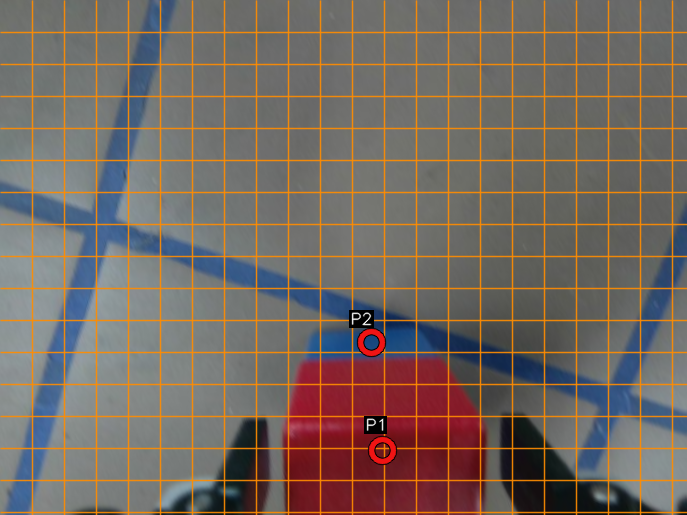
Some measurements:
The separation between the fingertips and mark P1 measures 36 millimetres.
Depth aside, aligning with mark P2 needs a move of 2 millimetres to the left and 21 millimetres up.
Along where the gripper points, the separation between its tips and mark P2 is 39 millimetres.
